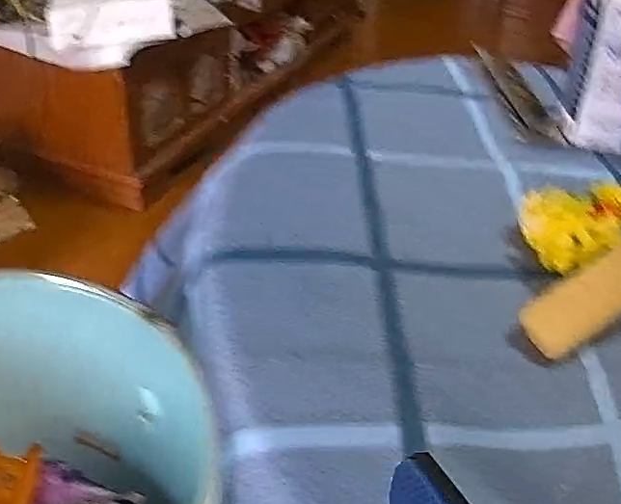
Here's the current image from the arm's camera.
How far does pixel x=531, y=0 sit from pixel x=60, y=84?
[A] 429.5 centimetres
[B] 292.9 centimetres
B
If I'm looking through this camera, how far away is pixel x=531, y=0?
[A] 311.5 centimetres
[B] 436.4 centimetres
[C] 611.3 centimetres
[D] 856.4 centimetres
A
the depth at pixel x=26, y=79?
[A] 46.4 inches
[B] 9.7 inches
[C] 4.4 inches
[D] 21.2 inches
A
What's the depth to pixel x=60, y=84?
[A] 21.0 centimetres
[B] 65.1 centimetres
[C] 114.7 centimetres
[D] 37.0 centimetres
C
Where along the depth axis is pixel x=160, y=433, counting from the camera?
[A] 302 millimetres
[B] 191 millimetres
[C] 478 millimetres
A
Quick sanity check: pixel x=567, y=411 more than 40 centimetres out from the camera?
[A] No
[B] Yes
A
